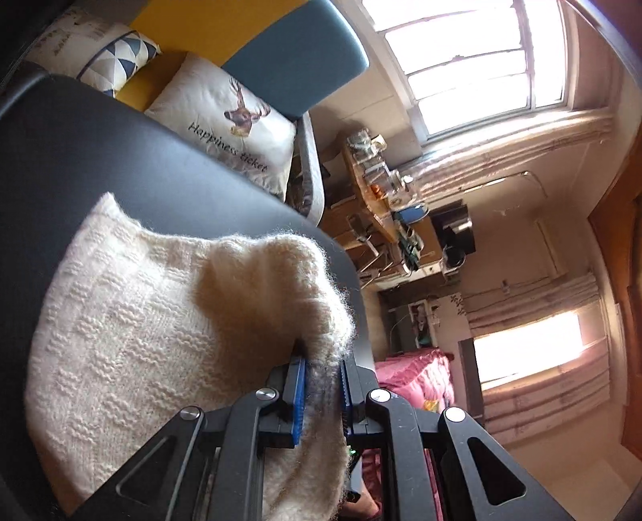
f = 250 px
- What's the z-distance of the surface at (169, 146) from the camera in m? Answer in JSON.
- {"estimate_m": 0.26}
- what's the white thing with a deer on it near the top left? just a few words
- a white throw pillow
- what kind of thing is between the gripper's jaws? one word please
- fabric
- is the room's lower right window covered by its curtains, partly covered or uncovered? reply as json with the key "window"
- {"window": "partly covered"}
